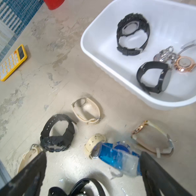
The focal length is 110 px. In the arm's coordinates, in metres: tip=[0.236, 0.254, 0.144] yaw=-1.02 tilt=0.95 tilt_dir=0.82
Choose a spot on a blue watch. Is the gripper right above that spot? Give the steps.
Blue watch: at (118, 154)
Going straight down, the gripper lands at: (109, 157)
Gap right in the image ≈ 0.013 m
Gap up in the image ≈ 0.004 m
Image right, in the arm's axes = (cos(yaw), sin(yaw)) = (cos(-1.02), sin(-1.02)) = (0.523, -0.852)
Image up, in the arm's axes = (-sin(yaw), cos(yaw)) = (0.852, 0.523)
Move = gap right × image right + gap up × image up = 0.013 × (0.523, -0.852) + 0.004 × (0.852, 0.523) = (0.010, -0.009) m
Target = tip + move = (0.236, 0.254) + (0.010, -0.009) = (0.246, 0.245) m
Distance to move = √(0.010² + (-0.009)²) = 0.013 m
Lined up (within 0.02 m)? 0.013 < 0.02, so yes
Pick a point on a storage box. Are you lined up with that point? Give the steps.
Storage box: at (184, 101)
Going straight down, the gripper lands at: (109, 157)
Gap right in the image ≈ 0.101 m
Gap up in the image ≈ 0.062 m
Image right, in the arm's axes = (cos(yaw), sin(yaw)) = (cos(-1.02), sin(-1.02)) = (0.523, -0.852)
Image up, in the arm's axes = (-sin(yaw), cos(yaw)) = (0.852, 0.523)
Move = gap right × image right + gap up × image up = 0.101 × (0.523, -0.852) + 0.062 × (0.852, 0.523) = (0.106, -0.054) m
Target = tip + move = (0.236, 0.254) + (0.106, -0.054) = (0.342, 0.200) m
Distance to move = √(0.106² + (-0.054)²) = 0.119 m
Lined up (within 0.02 m)? 0.119 ≥ 0.02, so no
